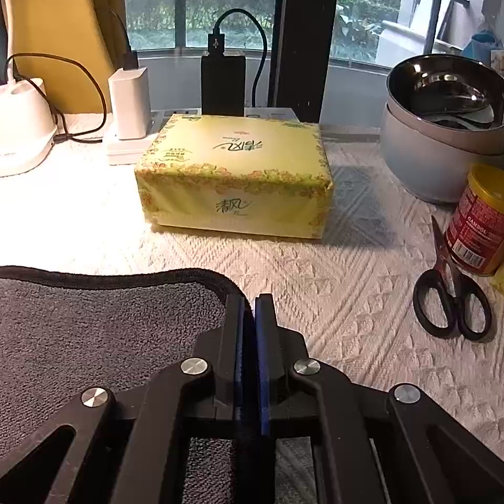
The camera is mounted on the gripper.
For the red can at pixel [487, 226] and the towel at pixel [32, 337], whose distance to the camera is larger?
The red can, it's more distant.
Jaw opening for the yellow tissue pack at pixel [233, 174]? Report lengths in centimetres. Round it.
Around 12 centimetres, I'd say.
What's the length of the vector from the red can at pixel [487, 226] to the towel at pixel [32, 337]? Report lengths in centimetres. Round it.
Best guess: 28 centimetres.
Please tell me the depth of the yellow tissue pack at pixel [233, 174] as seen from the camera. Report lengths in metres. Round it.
Roughly 0.19 metres.
